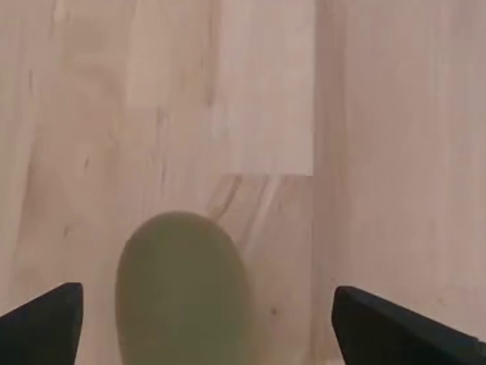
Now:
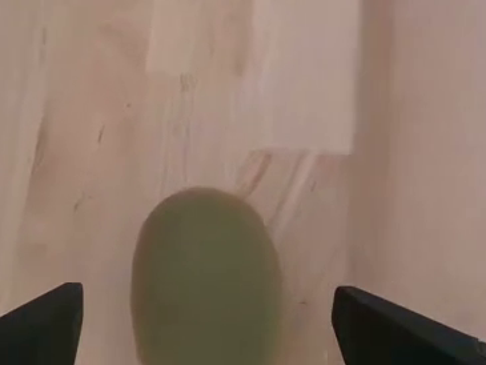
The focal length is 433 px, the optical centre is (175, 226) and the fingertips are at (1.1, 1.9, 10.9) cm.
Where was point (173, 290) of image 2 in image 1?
[151, 303]
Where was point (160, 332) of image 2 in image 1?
[140, 341]
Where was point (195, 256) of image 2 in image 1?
[169, 272]
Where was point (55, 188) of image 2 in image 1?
[45, 215]
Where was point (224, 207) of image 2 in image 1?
[198, 229]
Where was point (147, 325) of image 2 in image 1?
[128, 335]
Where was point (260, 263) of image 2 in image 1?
[229, 277]
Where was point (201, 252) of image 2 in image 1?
[175, 268]
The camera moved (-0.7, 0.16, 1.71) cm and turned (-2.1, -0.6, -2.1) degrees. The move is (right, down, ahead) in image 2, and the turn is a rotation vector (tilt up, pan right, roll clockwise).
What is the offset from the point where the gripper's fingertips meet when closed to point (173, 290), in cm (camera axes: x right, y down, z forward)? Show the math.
Same point in image 1: (151, 303)
Lens distortion: small
Without the rotation = (151, 303) rotated by (2.1, 0.6, 2.1) degrees = (153, 286)
Shift in x = 153 - 173 = -20 px
Pixels from centre = 153 - 175 = -22 px
Depth = (focal length × move right - pixels from centre × move ahead) / shift = (433 × (-0.7) - (-22) × 1.71) / (-20) = (-303.1 - (-37.62)) / (-20) = -265.48 / (-20) = 13.3 cm
Right of the camera = (x - centre x) × depth / focal length = (173 - 175) × 13.3 / 433 = -0.1 cm
Down from the camera = (y - centre y) × depth / focal length = (290 - 226) × 13.3 / 433 = 2.0 cm
From the fingertips = (right, down, depth) - fingertips = (-0.1, 2.0, 13.3) - (1.1, 1.9, 10.9) = (-1.2, 0.1, 2.4) cm
Between the fingers? no
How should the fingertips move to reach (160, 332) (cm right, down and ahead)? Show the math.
Same point in image 1: (140, 341)
Lens distortion: small
Without the rotation = (140, 341) rotated by (2.1, 0.6, 2.1) degrees = (141, 323)
Shift in x = 141 - 160 = -19 px
Pixels from centre = 141 - 175 = -34 px
Depth = (focal length × move right - pixels from centre × move ahead) / shift = (433 × (-0.7) - (-34) × 1.71) / (-19) = (-303.1 - (-58.14)) / (-19) = -244.96 / (-19) = 12.9 cm
Right of the camera = (x - centre x) × depth / focal length = (160 - 175) × 12.9 / 433 = -0.4 cm
Down from the camera = (y - centre y) × depth / focal length = (332 - 226) × 12.9 / 433 = 3.2 cm
From the fingertips = (right, down, depth) - fingertips = (-0.4, 3.2, 12.9) - (1.1, 1.9, 10.9) = (-1.5, 1.3, 2.0) cm
Between the fingers? no
